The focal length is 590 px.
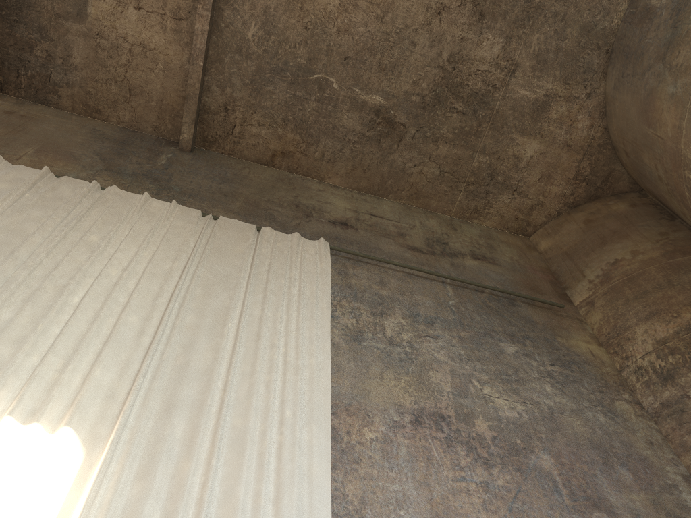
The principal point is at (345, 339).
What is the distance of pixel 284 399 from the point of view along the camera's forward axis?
5.09 m

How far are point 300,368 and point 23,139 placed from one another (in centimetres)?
589

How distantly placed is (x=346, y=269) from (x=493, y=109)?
428 cm

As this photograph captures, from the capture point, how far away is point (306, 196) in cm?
965

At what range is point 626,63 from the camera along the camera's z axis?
894 centimetres

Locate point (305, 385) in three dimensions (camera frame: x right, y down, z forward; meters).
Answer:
(-0.36, 0.42, 5.37)

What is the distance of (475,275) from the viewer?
353 inches

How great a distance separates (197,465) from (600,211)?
886 cm

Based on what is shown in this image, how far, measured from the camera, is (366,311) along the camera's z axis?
709 centimetres

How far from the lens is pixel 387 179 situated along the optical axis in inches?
413

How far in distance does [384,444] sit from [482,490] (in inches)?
36.5

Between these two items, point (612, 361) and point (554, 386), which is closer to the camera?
point (554, 386)

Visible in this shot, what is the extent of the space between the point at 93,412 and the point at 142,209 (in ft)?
12.0

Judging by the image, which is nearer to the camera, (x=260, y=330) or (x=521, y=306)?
(x=260, y=330)

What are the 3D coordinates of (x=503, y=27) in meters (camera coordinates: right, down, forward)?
(2.45, -4.84, 9.19)

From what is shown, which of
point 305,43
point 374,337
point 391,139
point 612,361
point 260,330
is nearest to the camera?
point 260,330

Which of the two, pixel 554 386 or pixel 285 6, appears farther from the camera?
pixel 285 6

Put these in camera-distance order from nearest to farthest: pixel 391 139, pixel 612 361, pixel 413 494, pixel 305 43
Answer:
pixel 413 494, pixel 612 361, pixel 305 43, pixel 391 139

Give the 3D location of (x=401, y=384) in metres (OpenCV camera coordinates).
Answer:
(0.57, 0.47, 6.06)

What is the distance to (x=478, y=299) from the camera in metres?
8.30

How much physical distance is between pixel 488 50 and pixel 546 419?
6.23 metres

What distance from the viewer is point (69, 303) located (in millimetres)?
5371

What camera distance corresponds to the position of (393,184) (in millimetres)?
10544
